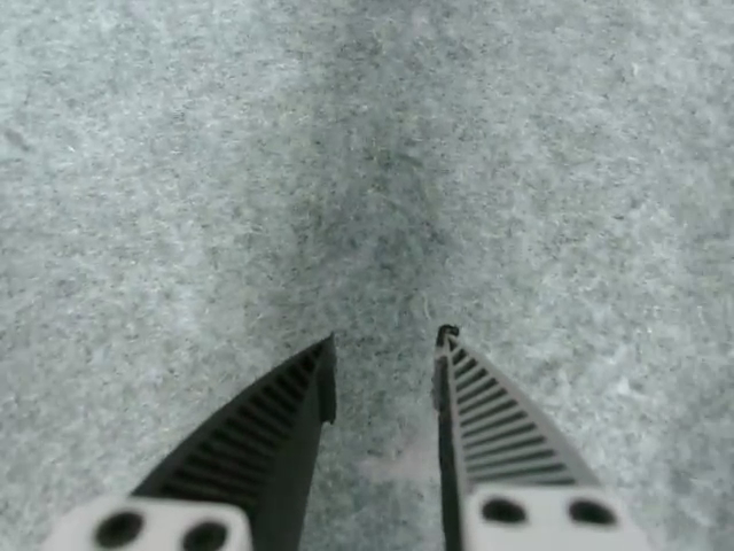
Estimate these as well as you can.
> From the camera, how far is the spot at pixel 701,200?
Around 19.1 cm
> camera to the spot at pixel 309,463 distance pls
Around 10.8 cm
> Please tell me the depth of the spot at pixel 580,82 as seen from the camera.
Around 20.0 cm
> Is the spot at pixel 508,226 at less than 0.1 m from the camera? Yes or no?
No
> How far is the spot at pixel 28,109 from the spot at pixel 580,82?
Around 20.7 cm
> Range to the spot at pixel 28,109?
Around 19.0 cm
